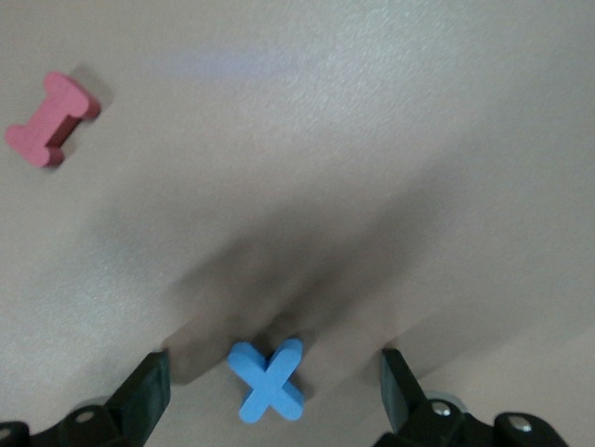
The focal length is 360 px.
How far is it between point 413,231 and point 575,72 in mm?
76

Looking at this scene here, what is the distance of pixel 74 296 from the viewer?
0.14 m

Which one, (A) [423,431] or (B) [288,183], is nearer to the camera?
(A) [423,431]

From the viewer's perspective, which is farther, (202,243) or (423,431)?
(202,243)

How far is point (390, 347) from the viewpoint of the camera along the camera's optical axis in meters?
0.14

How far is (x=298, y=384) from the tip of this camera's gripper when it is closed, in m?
0.02

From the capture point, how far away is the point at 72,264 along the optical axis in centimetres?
14.0

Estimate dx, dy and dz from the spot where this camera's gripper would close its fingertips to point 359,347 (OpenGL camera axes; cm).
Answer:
(3.5, 1.1, 2.1)

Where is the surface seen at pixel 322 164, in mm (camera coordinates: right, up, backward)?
(8, 22, -129)

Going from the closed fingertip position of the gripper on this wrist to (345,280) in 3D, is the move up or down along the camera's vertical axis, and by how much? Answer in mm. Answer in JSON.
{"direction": "up", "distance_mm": 38}

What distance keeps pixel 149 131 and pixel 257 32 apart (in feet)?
0.17

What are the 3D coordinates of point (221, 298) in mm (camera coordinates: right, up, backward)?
(-30, -29, -141)

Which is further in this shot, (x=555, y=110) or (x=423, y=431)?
(x=555, y=110)

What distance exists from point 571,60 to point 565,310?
0.296 feet

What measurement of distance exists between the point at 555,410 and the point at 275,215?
138 millimetres

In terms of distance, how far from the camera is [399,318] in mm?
140

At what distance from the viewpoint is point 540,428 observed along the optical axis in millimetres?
93

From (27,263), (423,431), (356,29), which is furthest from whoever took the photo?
(27,263)

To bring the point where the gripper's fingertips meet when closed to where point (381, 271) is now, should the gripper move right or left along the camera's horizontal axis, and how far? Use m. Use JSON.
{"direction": "right", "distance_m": 0.042}

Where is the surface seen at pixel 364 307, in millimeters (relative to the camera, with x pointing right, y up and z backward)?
(25, -32, -140)

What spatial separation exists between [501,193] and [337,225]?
0.198ft

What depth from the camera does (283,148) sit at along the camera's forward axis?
0.13m

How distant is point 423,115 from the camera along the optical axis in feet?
0.41

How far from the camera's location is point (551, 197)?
0.423ft

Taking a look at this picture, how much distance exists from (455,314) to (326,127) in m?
0.09

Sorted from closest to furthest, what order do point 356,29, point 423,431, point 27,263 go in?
point 423,431 < point 356,29 < point 27,263

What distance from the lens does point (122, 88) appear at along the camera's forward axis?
126 millimetres
